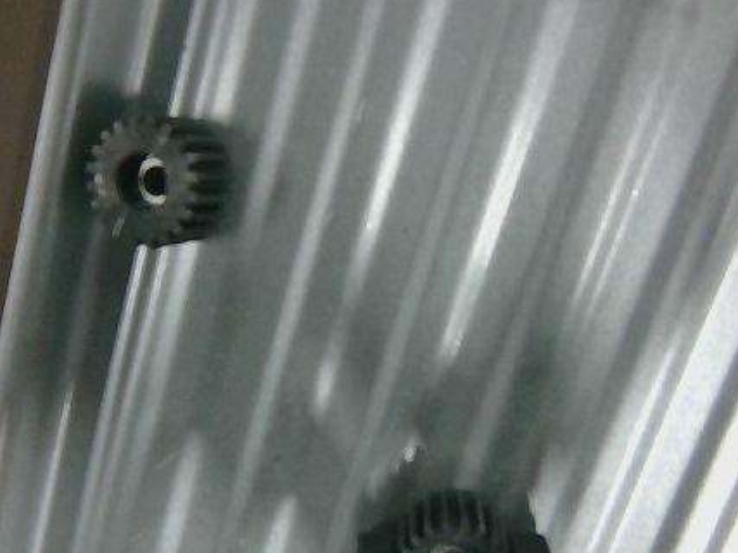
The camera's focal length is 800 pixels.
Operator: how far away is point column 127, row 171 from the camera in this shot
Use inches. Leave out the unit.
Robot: 5.1
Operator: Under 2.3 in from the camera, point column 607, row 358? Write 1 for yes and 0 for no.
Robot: 0
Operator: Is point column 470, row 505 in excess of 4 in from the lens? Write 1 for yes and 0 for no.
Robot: 1
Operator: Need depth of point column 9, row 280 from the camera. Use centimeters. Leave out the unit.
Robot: 14.8
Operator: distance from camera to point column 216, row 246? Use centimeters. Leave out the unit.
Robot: 14.3
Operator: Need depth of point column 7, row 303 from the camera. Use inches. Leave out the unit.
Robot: 5.9
